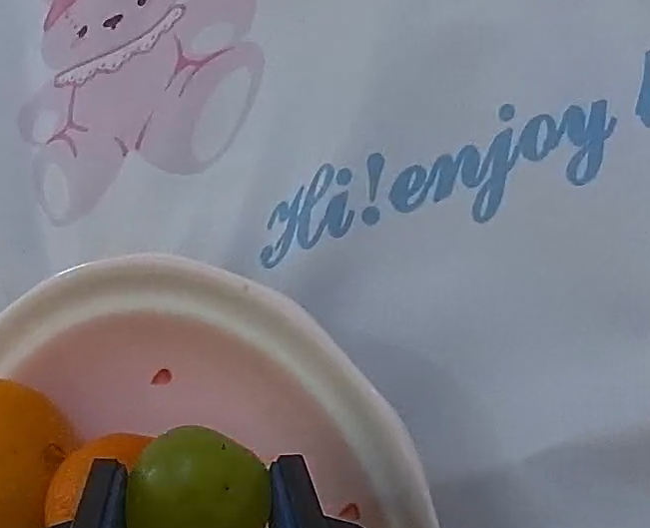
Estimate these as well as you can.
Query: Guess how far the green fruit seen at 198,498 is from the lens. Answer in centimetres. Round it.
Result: Somewhere near 11 centimetres.
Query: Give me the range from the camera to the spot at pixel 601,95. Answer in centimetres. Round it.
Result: Around 13 centimetres.
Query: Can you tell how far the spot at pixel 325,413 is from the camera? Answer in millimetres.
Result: Roughly 135 millimetres.
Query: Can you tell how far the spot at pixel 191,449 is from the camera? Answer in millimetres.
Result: Roughly 115 millimetres.
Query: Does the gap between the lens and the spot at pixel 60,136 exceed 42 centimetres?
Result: no
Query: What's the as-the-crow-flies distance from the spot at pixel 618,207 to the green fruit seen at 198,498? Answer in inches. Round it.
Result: They're about 4 inches apart.
